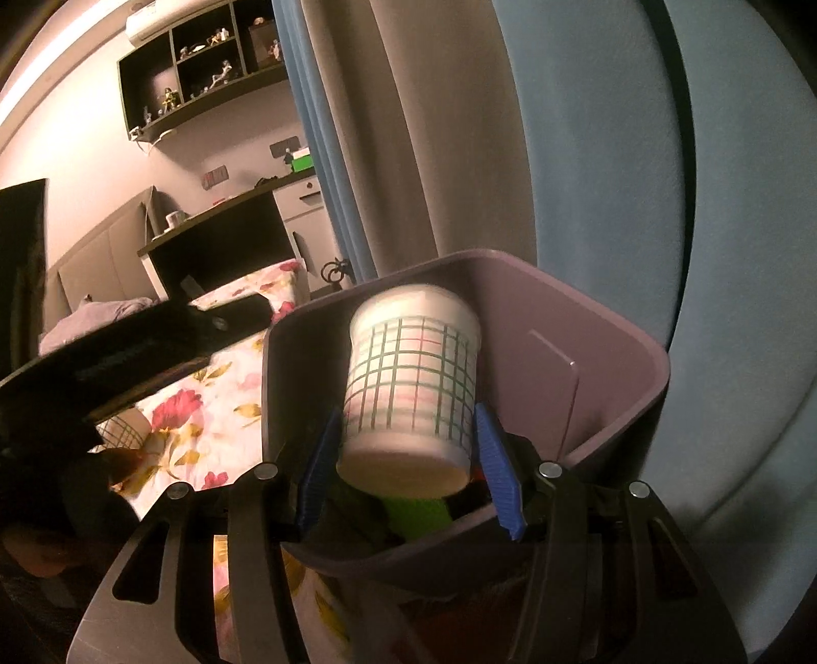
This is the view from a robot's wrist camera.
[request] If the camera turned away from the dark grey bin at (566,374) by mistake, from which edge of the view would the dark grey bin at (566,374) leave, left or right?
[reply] right
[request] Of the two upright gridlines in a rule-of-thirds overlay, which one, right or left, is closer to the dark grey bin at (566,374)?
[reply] right
